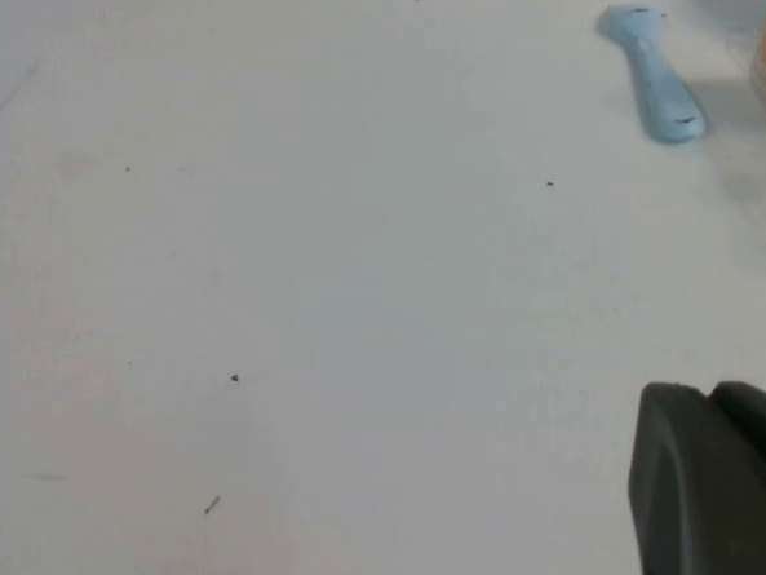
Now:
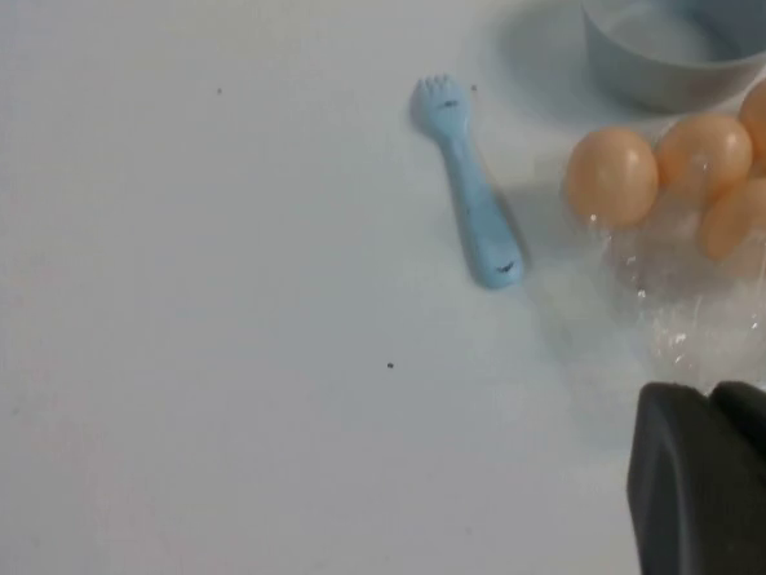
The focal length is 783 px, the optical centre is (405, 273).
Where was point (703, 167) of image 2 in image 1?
out of view
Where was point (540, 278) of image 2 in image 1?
[721, 139]
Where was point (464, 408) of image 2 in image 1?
[624, 224]
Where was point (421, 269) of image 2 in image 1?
[593, 125]
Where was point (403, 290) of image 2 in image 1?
[572, 137]
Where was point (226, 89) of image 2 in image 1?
[423, 7]
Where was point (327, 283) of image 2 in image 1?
[494, 128]
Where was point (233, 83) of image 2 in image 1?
[430, 4]
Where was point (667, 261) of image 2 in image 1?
out of view
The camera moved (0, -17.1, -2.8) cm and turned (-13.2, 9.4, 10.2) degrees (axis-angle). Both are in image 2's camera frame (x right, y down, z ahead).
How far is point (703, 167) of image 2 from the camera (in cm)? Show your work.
In image 1: out of view, so can't triangulate
Estimated depth ≈ 36.4 cm
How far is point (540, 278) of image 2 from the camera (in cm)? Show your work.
In image 1: (721, 139)
Lens distortion: small
With the camera's turn undone = (721, 139) rotated by (13.2, -9.4, -10.2) degrees = (552, -91)
Disparity in y = -91 - 278 = -369 px
Pixels from centre = -91 - 273 = -364 px
Depth = (focal length × move down - pixels from centre × move ahead) / disparity = (783 × (-17.1) - (-364) × (-2.8)) / (-369) = (-13389.3 - 1019.2) / (-369) = -14408.5 / (-369) = 39.0 cm
